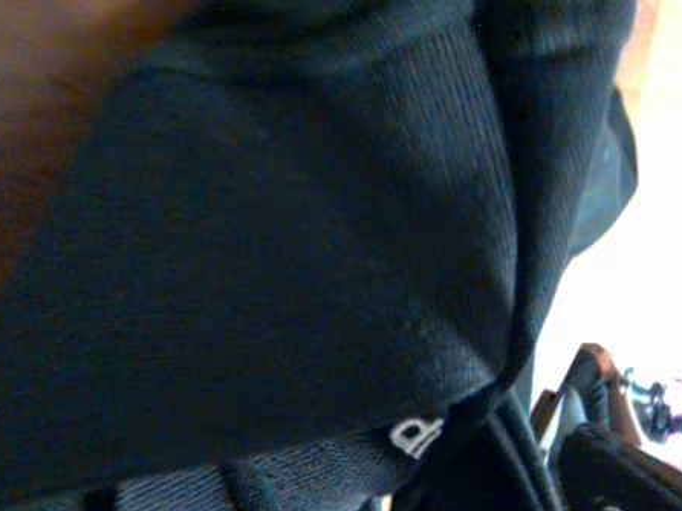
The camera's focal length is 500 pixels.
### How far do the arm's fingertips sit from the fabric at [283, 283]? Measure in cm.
Approximately 3.4 cm.

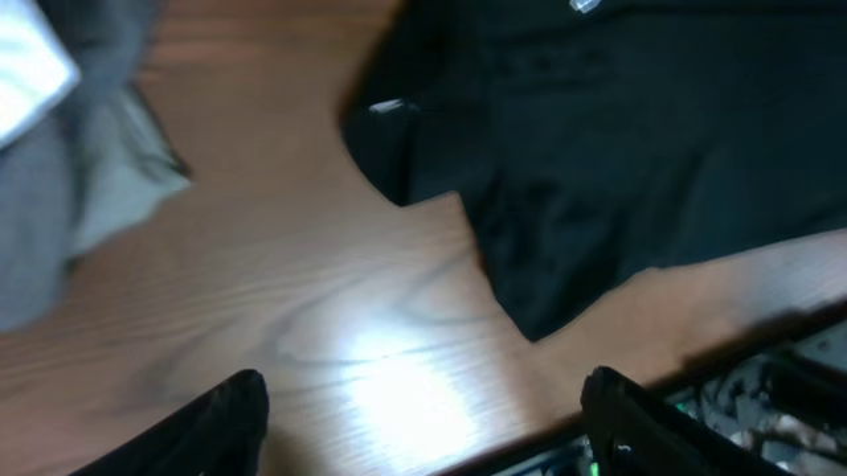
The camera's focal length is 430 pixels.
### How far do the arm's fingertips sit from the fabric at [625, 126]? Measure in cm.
Approximately 36.0 cm.

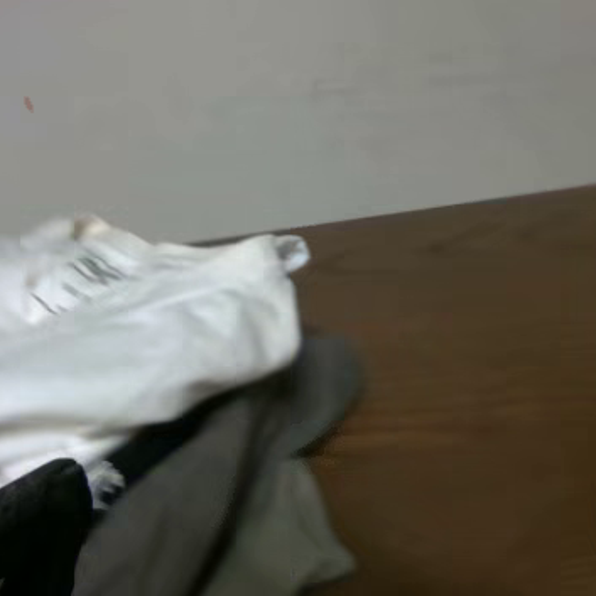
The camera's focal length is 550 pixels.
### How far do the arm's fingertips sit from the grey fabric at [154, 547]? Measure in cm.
Approximately 14.8 cm.

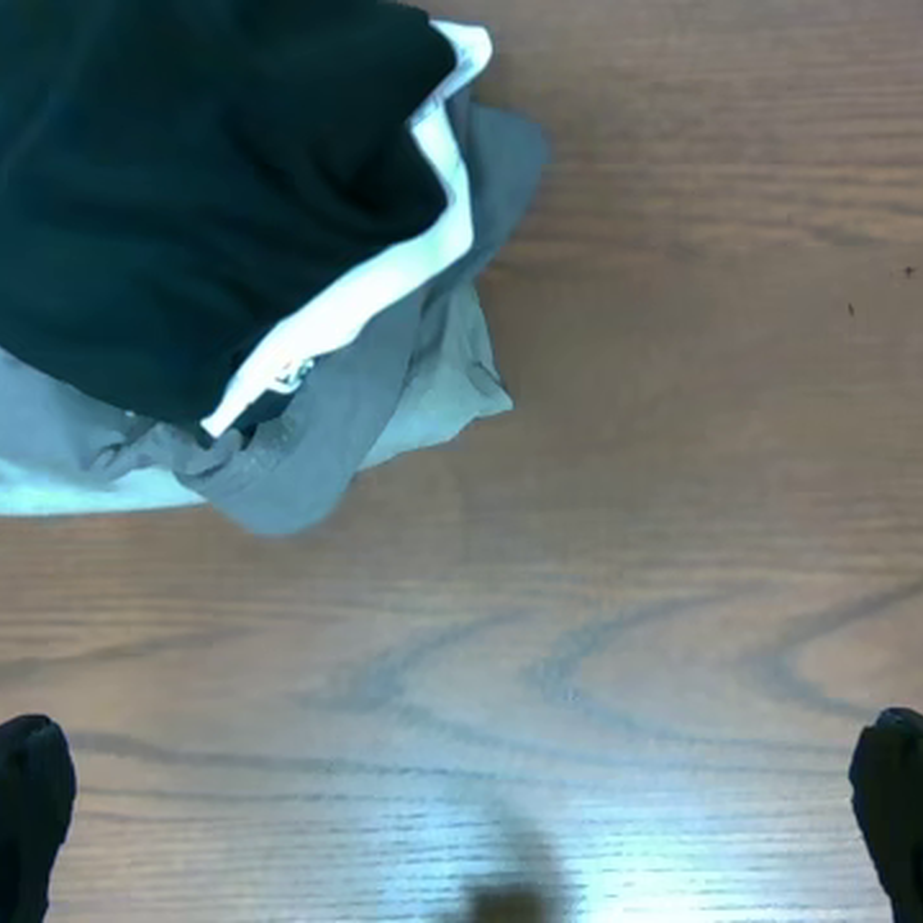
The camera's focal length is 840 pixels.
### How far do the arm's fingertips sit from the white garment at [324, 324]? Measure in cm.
Approximately 27.6 cm.

